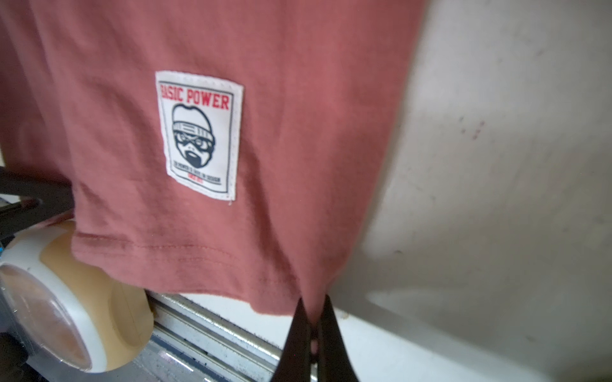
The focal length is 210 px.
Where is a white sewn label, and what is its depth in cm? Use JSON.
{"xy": [200, 101], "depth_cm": 7.3}
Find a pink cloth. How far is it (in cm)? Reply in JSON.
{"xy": [317, 59], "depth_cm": 5.7}
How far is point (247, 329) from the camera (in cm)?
13.3
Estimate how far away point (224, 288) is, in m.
0.111
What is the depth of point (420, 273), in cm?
7.9
